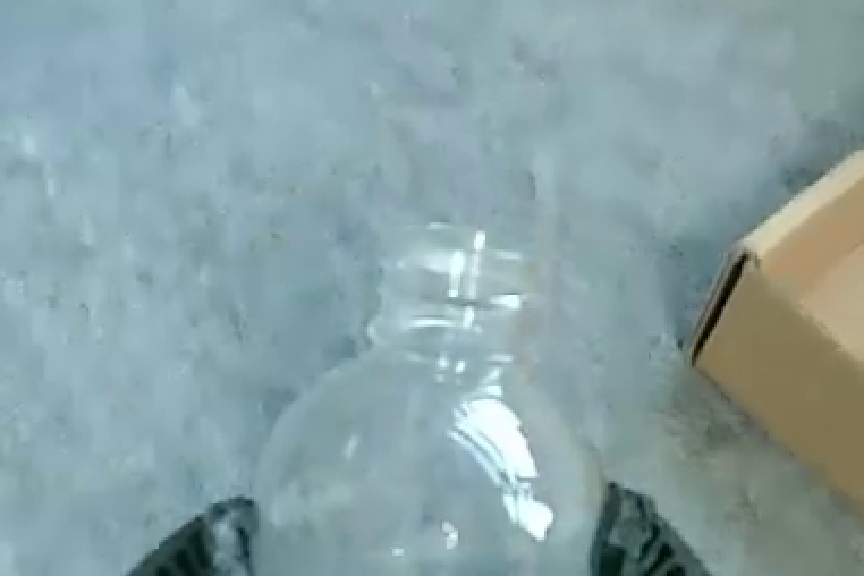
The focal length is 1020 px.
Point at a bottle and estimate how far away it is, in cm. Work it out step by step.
Position in the image: (427, 490)
Edge pixels: (257, 549), (588, 549)
Size in the image = 588 − 257 = 331 px
Physical size ≈ 4.0 cm
Distance = focal length × physical size / size in the image = 1020 × 4.0 / 331 = 12.3 cm
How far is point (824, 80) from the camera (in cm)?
31.0
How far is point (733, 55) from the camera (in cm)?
31.4
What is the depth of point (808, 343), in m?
0.206
